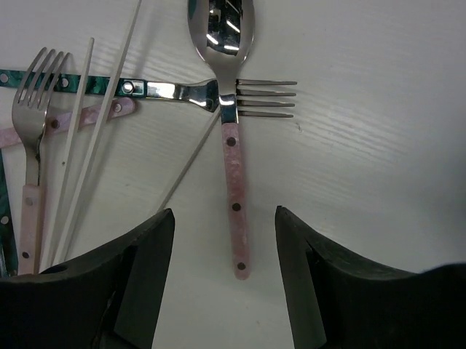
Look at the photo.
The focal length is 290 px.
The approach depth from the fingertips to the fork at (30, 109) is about 79 millimeters.
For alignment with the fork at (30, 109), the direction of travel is left.
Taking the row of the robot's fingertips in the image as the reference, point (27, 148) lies above it.
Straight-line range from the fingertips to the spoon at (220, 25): 111 millimeters.
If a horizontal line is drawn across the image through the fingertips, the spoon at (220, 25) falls above it.
